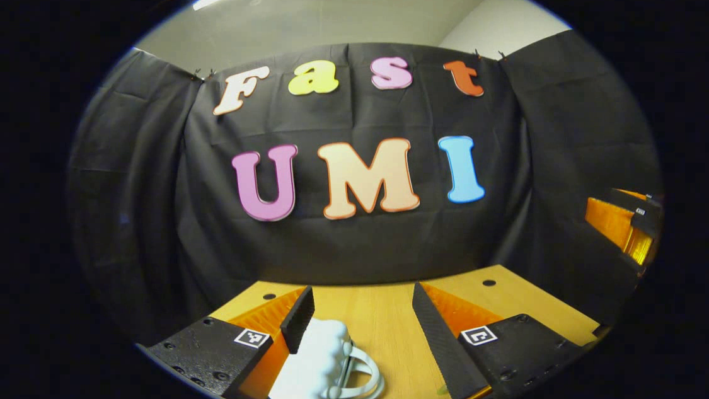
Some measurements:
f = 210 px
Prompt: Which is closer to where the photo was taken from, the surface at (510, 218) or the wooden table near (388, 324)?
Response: Pretty sure it's the wooden table near (388, 324).

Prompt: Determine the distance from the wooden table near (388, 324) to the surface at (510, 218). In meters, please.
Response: Just about 0.672 m.

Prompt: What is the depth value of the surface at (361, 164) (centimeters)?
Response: Somewhere near 68.0 cm.

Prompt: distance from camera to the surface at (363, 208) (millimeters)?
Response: Its depth is about 680 mm.

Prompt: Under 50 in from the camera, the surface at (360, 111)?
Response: Yes.

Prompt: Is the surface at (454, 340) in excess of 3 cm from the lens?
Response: Yes.

